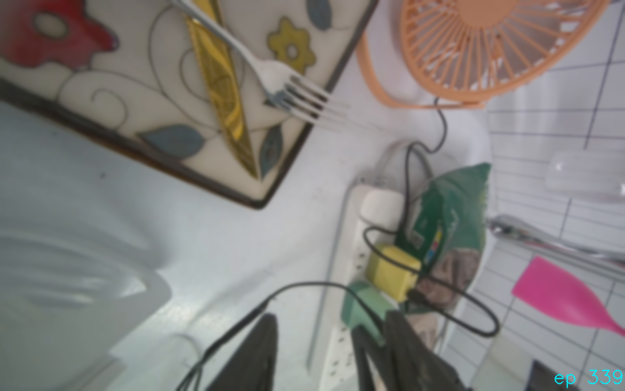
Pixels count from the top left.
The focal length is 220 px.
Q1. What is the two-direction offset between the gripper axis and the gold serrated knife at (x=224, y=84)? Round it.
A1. Move the gripper 5 cm to the left and 8 cm up.

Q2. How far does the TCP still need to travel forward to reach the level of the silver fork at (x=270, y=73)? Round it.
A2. Looks like 9 cm.

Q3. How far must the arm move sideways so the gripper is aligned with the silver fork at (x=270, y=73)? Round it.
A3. From here, 3 cm to the left.

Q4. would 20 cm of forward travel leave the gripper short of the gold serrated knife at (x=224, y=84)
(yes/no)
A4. no

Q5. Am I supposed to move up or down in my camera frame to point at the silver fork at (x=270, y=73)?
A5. Up in the wrist-cam view.

